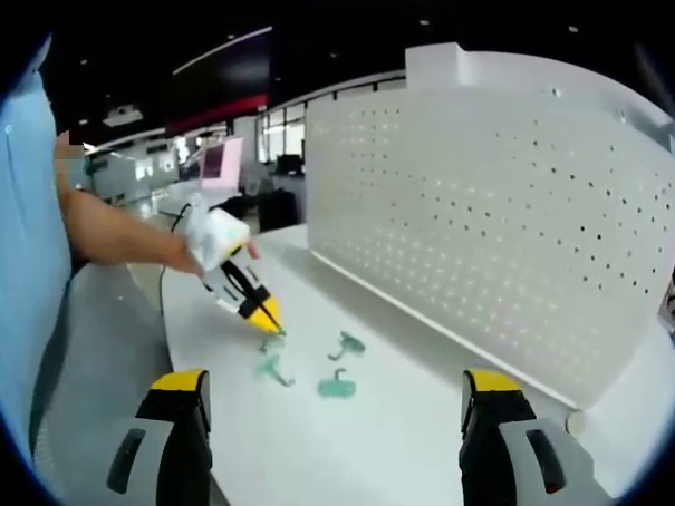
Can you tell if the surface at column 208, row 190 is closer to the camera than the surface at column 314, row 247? Nope.
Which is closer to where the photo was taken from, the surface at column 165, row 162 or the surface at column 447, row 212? The surface at column 447, row 212.
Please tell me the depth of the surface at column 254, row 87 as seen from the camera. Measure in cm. 60.9cm.
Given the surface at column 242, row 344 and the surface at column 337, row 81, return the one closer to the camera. The surface at column 242, row 344.
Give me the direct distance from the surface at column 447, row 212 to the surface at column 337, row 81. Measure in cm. 437.2cm.
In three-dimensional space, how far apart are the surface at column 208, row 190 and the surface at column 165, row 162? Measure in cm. 472.7cm.
